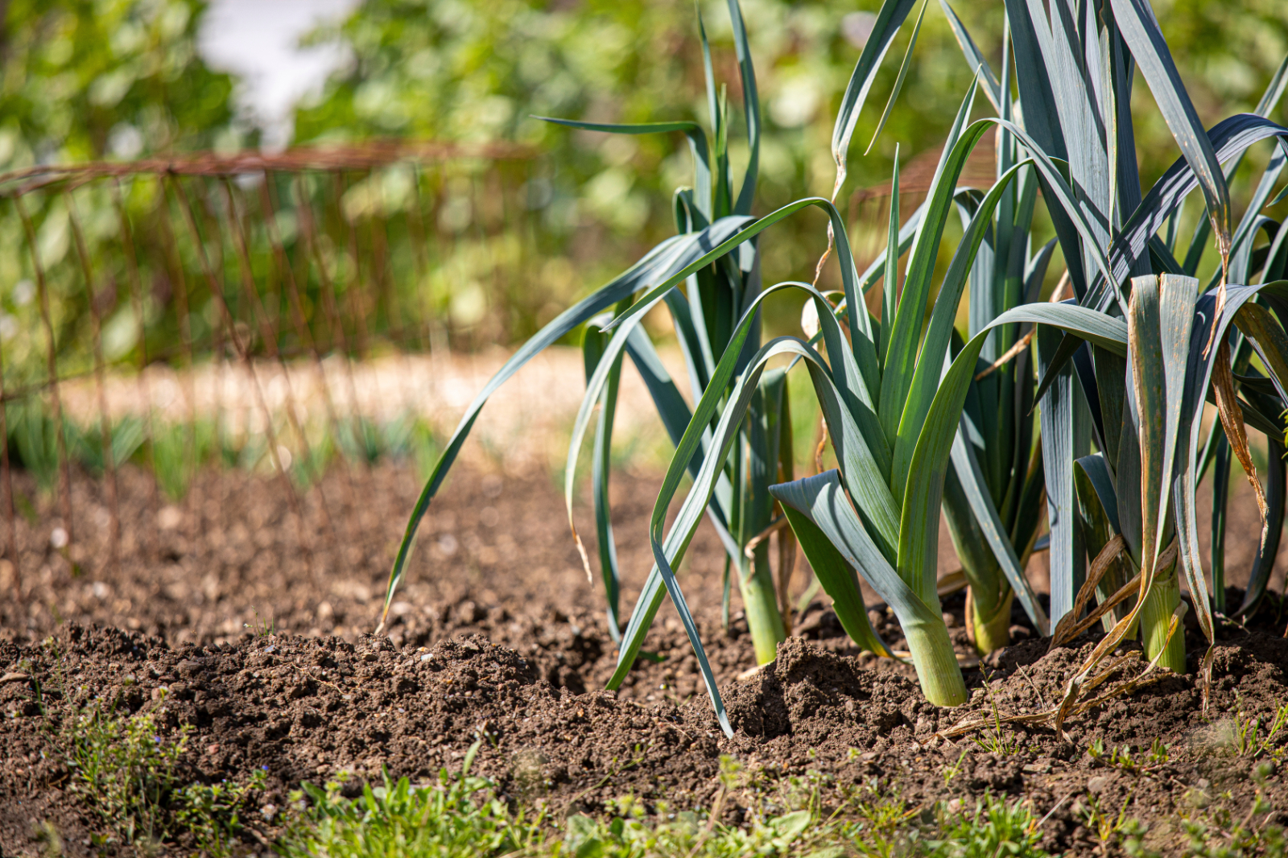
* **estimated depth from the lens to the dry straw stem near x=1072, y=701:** 91 cm
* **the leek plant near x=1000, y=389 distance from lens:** 104 cm
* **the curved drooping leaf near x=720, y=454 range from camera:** 88 cm
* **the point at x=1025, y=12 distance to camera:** 94 cm
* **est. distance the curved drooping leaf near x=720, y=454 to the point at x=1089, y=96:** 40 cm
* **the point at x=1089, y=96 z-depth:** 92 cm
